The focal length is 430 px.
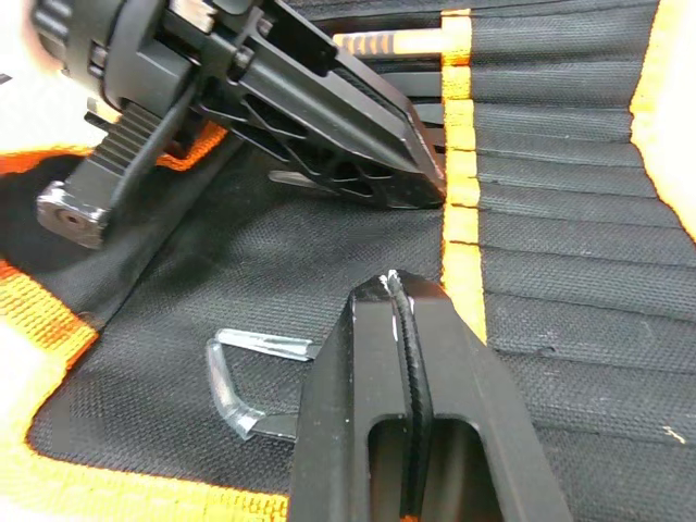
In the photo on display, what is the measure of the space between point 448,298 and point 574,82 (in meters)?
0.111

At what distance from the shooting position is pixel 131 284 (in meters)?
0.117

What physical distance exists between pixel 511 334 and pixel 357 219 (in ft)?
0.182

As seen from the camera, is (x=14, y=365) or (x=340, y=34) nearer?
(x=14, y=365)

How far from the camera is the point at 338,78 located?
0.363 ft

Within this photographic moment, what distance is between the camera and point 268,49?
10.2cm

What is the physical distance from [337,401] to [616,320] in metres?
0.073

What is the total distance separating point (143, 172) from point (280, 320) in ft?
0.159

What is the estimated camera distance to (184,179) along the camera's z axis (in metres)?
0.136

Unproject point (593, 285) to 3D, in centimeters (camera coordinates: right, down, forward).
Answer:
(6.0, 0.8, 10.3)

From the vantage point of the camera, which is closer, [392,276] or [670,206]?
[392,276]

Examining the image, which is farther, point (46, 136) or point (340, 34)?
point (340, 34)

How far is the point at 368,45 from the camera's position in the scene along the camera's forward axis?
0.532 feet

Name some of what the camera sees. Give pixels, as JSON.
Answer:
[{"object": "clear cap", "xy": [223, 385]}]

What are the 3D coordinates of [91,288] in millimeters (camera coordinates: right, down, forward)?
(-68, 9, 112)

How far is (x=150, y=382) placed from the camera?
0.324ft

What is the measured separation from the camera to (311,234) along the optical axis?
0.427ft

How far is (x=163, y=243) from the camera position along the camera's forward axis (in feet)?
0.416
